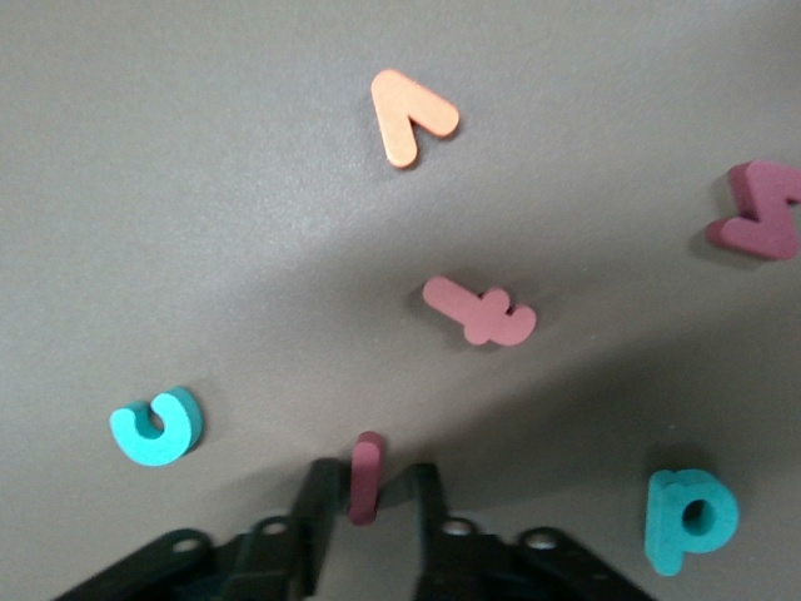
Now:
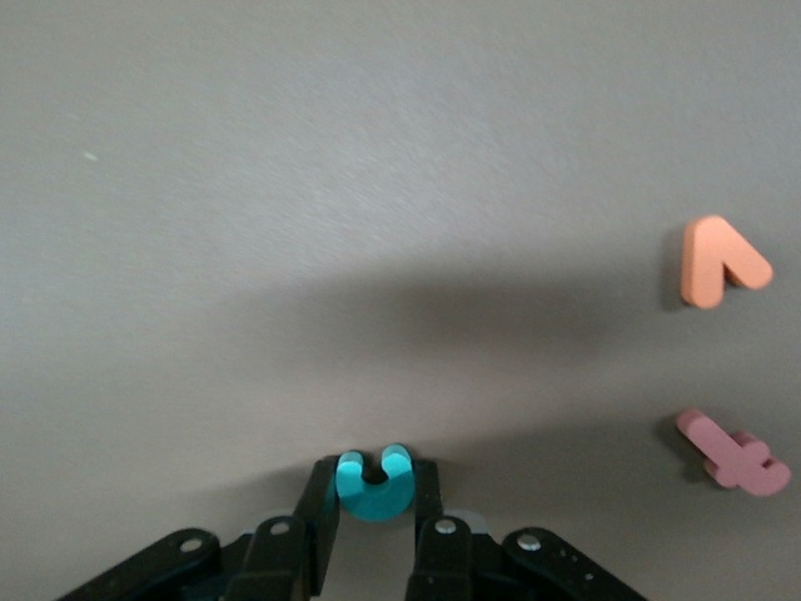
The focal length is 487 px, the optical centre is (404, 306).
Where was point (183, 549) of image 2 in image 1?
on the gripper
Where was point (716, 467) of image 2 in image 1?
[462, 326]
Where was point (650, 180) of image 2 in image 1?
[324, 52]
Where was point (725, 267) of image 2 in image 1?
[411, 120]
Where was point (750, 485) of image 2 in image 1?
[501, 336]
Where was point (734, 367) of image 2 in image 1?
[462, 223]
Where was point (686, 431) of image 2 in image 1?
[425, 297]
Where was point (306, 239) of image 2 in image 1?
[9, 196]
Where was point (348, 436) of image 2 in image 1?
[111, 385]
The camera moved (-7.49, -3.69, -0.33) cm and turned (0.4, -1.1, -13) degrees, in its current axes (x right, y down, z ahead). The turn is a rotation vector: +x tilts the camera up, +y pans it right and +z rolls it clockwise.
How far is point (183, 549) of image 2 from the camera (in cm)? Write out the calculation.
Same point in image 1: it moves with the camera, so can't triangulate
Depth by eye ~ 10.7 cm
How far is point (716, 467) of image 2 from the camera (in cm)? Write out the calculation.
Same point in image 1: (462, 326)
Lens distortion: small
With the camera's turn undone = (462, 326) rotated by (-0.4, 1.1, 13) degrees = (465, 343)
Disparity in x = 465 - 716 = -251 px
Pixels from centre = 465 - 404 = 61 px
Depth = (focal length * move right - pixels from centre * move ahead) / disparity = (487 * (-7.49) - 61 * (-0.33)) / (-251) = (-3647.63 - (-20.13)) / (-251) = -3627.5 / (-251) = 14.5 cm
